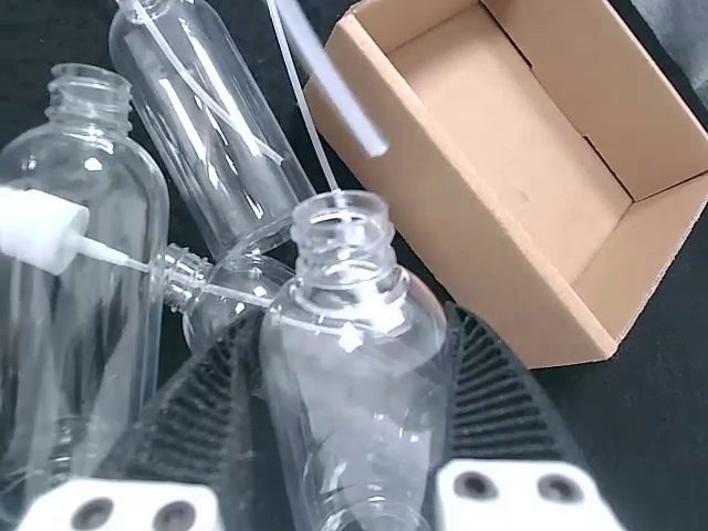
**Which is the more faraway one, point x=544, y=318 or the cardboard box near x=520, y=166? Use a full sentence.**
Comparing how far point x=544, y=318 and the cardboard box near x=520, y=166 are from the camera, the farther is the cardboard box near x=520, y=166.

**Work out how far point x=158, y=42 is from the camera's viewpoint. No need to be exact. Use a full sentence.**
In this image, the depth of point x=158, y=42 is roughly 170 millimeters.

**please estimate depth for point x=175, y=169
No need to be exact. Use a full sentence.**
Looking through the camera, point x=175, y=169 is about 179 millimeters away.

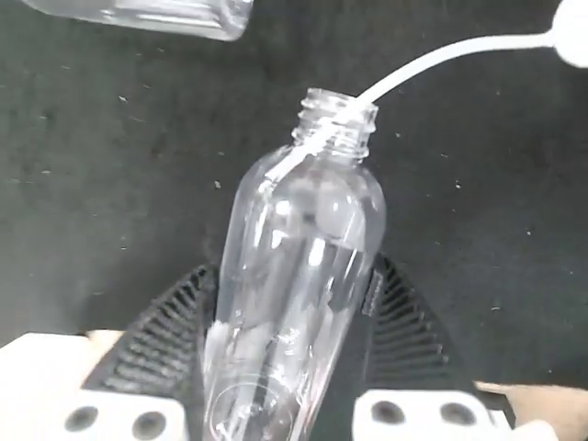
**Which is the more faraway one, point x=469, y=326 or the thin dip tube near x=433, y=60? Use a full sentence.**
Comparing how far point x=469, y=326 and the thin dip tube near x=433, y=60 are from the camera, the farther is point x=469, y=326.

**Work out how far point x=78, y=119 is from the camera's viewpoint. No need to be exact. Use a full sentence.**
In this image, the depth of point x=78, y=119 is roughly 205 millimeters.

**please estimate depth for point x=424, y=194
No need to be exact. Use a full sentence.**
Looking through the camera, point x=424, y=194 is about 170 millimeters away.

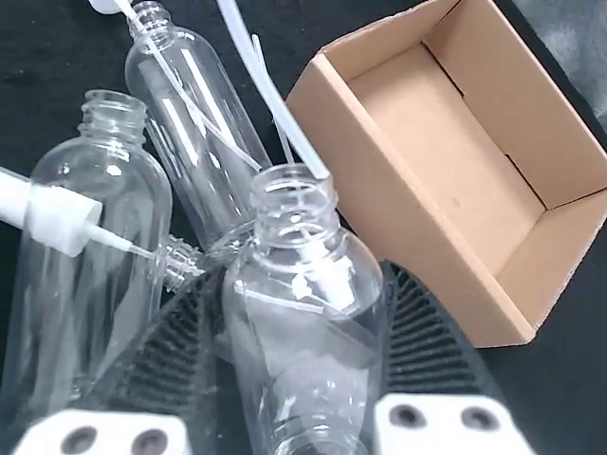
**Which is the more faraway one, point x=267, y=336 or point x=204, y=235? Use a full sentence.**
Comparing how far point x=267, y=336 and point x=204, y=235 are from the camera, the farther is point x=204, y=235.

**Work out how far point x=180, y=130 is from the camera's viewpoint. No need to be exact. Use a full sentence.**
In this image, the depth of point x=180, y=130 is roughly 180 millimeters.

**please estimate depth for point x=548, y=115
No need to be exact. Use a full sentence.**
Looking through the camera, point x=548, y=115 is about 266 millimeters away.

